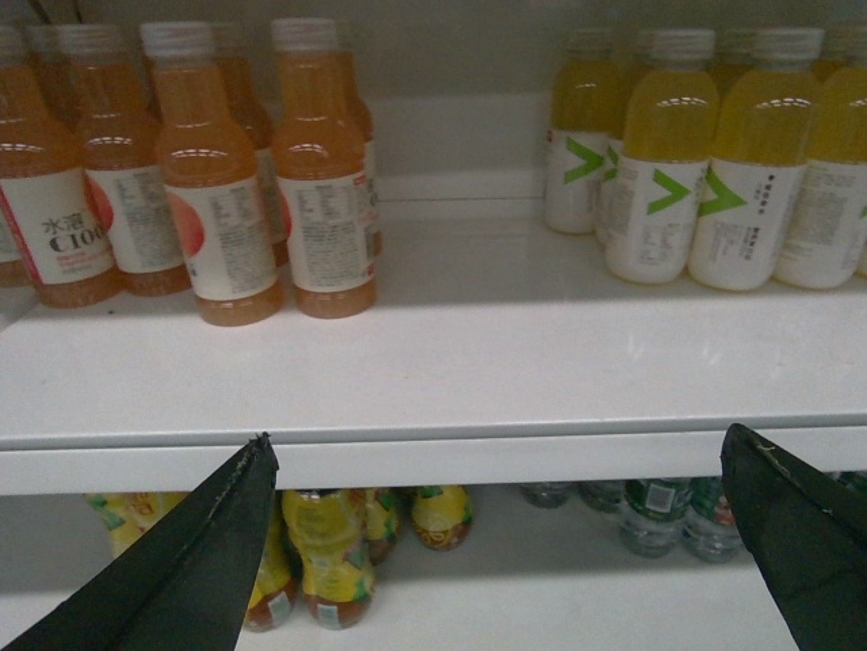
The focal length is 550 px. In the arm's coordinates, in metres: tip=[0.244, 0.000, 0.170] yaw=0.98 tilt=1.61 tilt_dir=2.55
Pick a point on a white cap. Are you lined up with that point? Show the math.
White cap: at (295, 34)
Where the gripper would land if it went straight down: below the image
Offset right in the image ≈ -0.097 m
Offset up in the image ≈ 0.299 m
Image right, in the arm's axes = (cos(yaw), sin(yaw)) = (cos(0.98), sin(0.98)) = (0.557, 0.830)
Image up, in the arm's axes = (-sin(yaw), cos(yaw)) = (-0.830, 0.557)
Move = offset right × image right + offset up × image up = -0.097 × (0.557, 0.830) + 0.299 × (-0.830, 0.557) = (-0.302, 0.086) m
New position = tip + move = (0.244, 0.000) + (-0.302, 0.086) = (-0.058, 0.086) m
Length of the move = √((-0.302)² + 0.086²) = 0.314 m
Lined up (within 0.02 m)? 0.314 ≥ 0.02, so no
